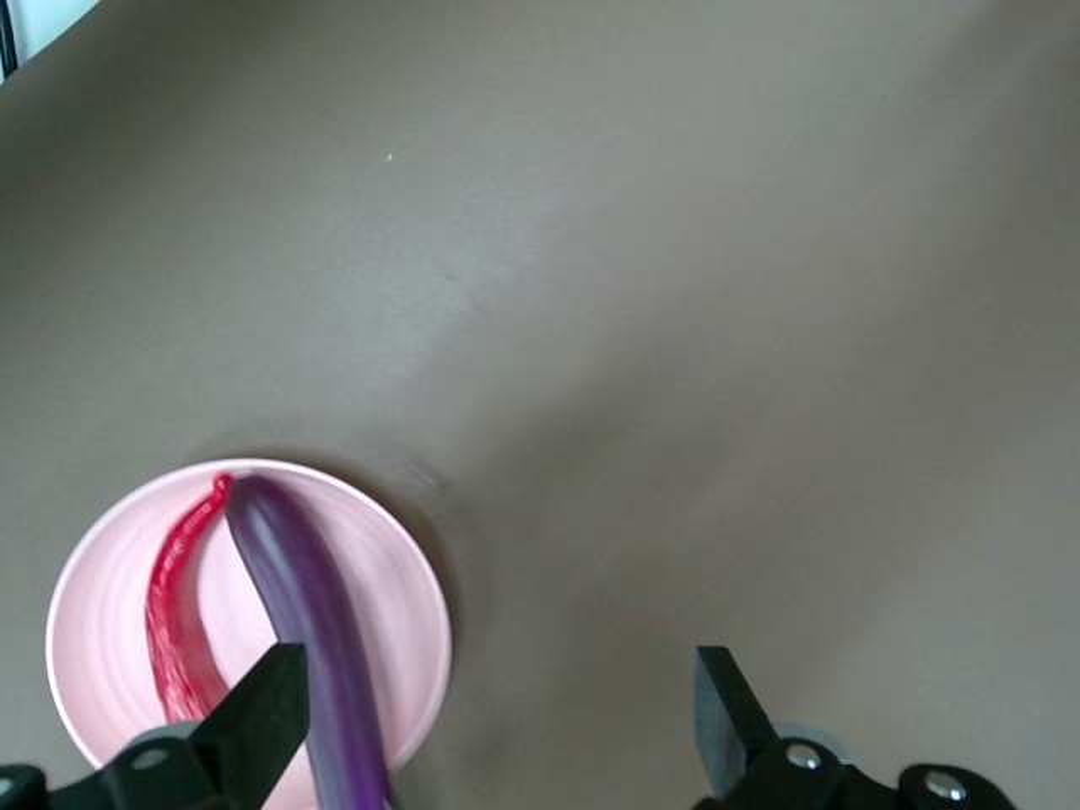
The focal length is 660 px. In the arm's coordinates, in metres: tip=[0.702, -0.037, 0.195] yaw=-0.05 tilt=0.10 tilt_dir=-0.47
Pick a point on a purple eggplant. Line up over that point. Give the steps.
Purple eggplant: at (282, 549)
Where the gripper would land: (493, 477)
Offset right in the picture ≈ -0.103 m
Offset up in the picture ≈ -0.022 m
Picture right, in the arm's axes = (cos(yaw), sin(yaw)) = (cos(-0.05), sin(-0.05)) = (0.999, -0.050)
Picture up, in the arm's axes = (-sin(yaw), cos(yaw)) = (0.050, 0.999)
Move = offset right × picture right + offset up × picture up = -0.103 × (0.999, -0.050) + (-0.022) × (0.050, 0.999) = (-0.104, -0.017) m
Target = tip + move = (0.702, -0.037) + (-0.104, -0.017) = (0.598, -0.054) m
Length of the move = √((-0.104)² + (-0.017)²) = 0.105 m
Lined up before moving (within 0.02 m)? 0.105 ≥ 0.02, so no
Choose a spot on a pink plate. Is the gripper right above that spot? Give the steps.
Pink plate: at (95, 640)
Where the gripper would land: (493, 477)
Offset right in the picture ≈ -0.211 m
Offset up in the picture ≈ -0.076 m
Picture right, in the arm's axes = (cos(yaw), sin(yaw)) = (cos(-0.05), sin(-0.05)) = (0.999, -0.050)
Picture up, in the arm's axes = (-sin(yaw), cos(yaw)) = (0.050, 0.999)
Move = offset right × picture right + offset up × picture up = -0.211 × (0.999, -0.050) + (-0.076) × (0.050, 0.999) = (-0.215, -0.065) m
Target = tip + move = (0.702, -0.037) + (-0.215, -0.065) = (0.487, -0.102) m
Length of the move = √((-0.215)² + (-0.065)²) = 0.225 m
Lined up (within 0.02 m)? 0.225 ≥ 0.02, so no
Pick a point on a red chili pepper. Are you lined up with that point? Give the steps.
Red chili pepper: at (189, 684)
Where the gripper would land: (493, 477)
Offset right in the picture ≈ -0.160 m
Offset up in the picture ≈ -0.097 m
Picture right, in the arm's axes = (cos(yaw), sin(yaw)) = (cos(-0.05), sin(-0.05)) = (0.999, -0.050)
Picture up, in the arm's axes = (-sin(yaw), cos(yaw)) = (0.050, 0.999)
Move = offset right × picture right + offset up × picture up = -0.160 × (0.999, -0.050) + (-0.097) × (0.050, 0.999) = (-0.165, -0.089) m
Target = tip + move = (0.702, -0.037) + (-0.165, -0.089) = (0.537, -0.126) m
Length of the move = √((-0.165)² + (-0.089)²) = 0.187 m
Lined up (within 0.02 m)? 0.187 ≥ 0.02, so no
